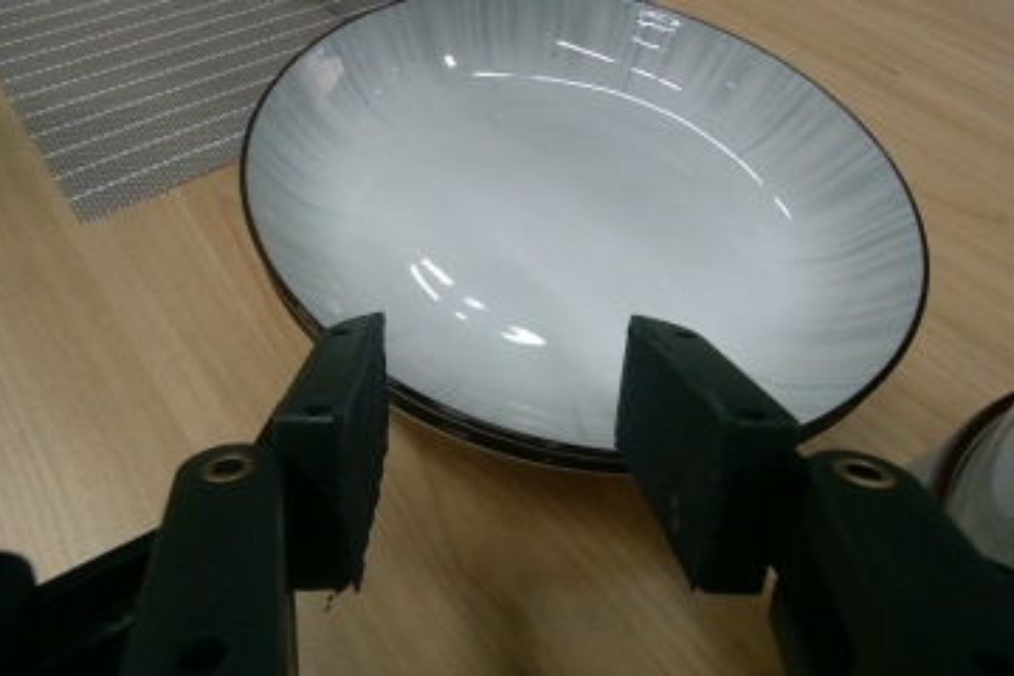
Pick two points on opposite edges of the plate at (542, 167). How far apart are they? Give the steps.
Real size ≈ 16.7 cm
Edge pixels: (252, 235), (922, 235)
Size in the image = 922 − 252 = 670 px
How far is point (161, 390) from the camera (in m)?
0.161
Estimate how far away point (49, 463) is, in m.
0.148
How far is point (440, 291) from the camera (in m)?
0.173
